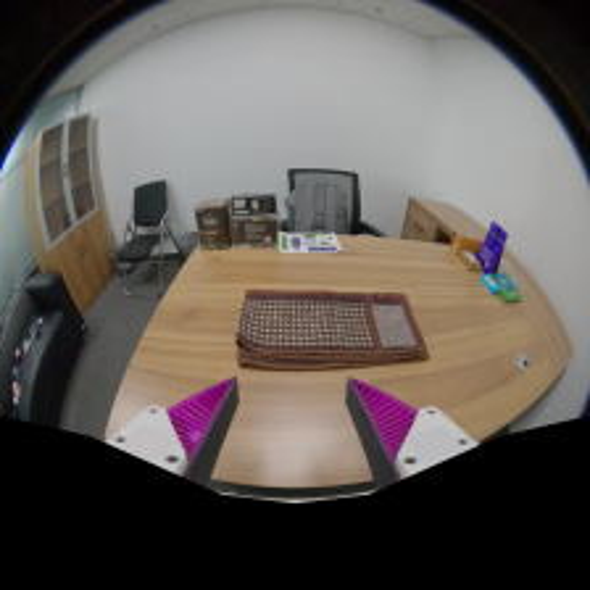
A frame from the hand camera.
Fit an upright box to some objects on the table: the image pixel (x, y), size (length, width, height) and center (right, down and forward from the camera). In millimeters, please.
- brown checkered folded mat: [275, 330]; [359, 172, 25]; [73, 64, 437] mm

